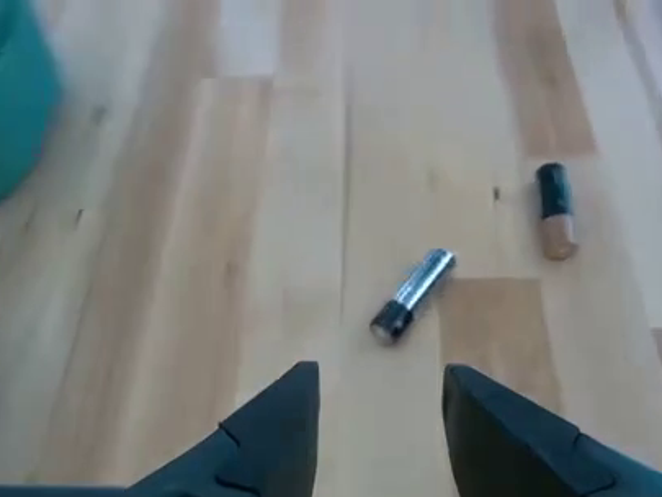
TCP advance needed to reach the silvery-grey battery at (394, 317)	0.109 m
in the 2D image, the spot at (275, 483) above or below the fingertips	Below
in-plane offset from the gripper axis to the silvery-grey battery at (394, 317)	Right by 0.014 m, then down by 0.027 m
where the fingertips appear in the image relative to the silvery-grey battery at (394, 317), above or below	Below
